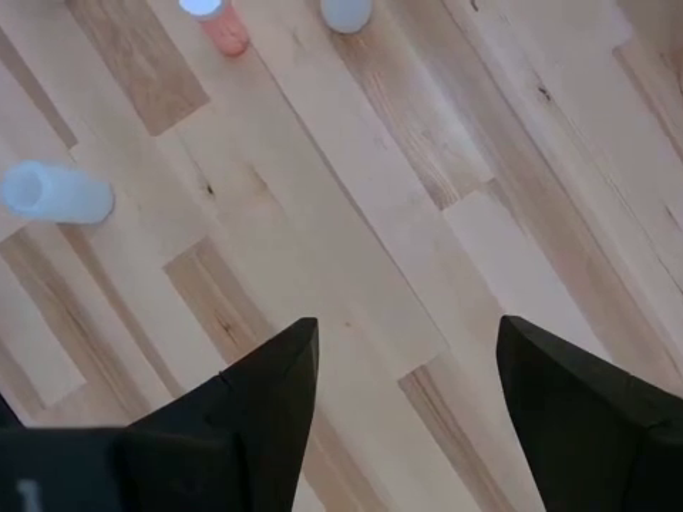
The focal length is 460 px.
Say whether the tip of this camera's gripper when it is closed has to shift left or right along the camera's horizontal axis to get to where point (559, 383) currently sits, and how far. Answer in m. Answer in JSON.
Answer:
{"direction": "right", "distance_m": 0.020}

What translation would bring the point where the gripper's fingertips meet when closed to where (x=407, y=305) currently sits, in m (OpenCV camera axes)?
(0.029, 0.014, 0.201)

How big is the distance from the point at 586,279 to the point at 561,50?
0.155 m

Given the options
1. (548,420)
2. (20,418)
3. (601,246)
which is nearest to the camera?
(548,420)

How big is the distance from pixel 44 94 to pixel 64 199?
0.099m

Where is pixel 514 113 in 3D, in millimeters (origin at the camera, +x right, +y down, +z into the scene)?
(116, -95, 302)

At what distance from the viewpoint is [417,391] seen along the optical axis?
0.311m

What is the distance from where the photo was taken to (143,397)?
32.0cm

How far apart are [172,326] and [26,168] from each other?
0.126 meters

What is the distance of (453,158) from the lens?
30.5cm

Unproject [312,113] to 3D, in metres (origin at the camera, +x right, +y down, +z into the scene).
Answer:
(-0.019, -0.095, 0.308)

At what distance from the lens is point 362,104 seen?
307mm

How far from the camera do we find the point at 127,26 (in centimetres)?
31.3

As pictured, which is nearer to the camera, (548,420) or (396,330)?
(548,420)

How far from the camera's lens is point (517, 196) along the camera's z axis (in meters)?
0.303

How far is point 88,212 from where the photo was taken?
294 millimetres

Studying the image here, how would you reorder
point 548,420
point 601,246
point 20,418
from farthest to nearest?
point 20,418 > point 601,246 > point 548,420

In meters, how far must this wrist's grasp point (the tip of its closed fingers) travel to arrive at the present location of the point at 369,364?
0.211

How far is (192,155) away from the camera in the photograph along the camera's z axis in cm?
31.3

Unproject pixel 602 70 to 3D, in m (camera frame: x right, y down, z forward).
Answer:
(0.175, -0.124, 0.298)

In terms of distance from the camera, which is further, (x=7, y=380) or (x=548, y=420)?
(x=7, y=380)

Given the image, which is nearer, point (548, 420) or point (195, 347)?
point (548, 420)

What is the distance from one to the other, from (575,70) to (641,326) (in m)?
0.179

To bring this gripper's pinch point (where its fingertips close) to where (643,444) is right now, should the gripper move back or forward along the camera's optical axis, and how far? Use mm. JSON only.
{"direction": "back", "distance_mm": 54}

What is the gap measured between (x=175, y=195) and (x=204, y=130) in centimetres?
4.8

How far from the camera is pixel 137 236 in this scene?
0.317m

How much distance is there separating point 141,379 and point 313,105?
0.219m
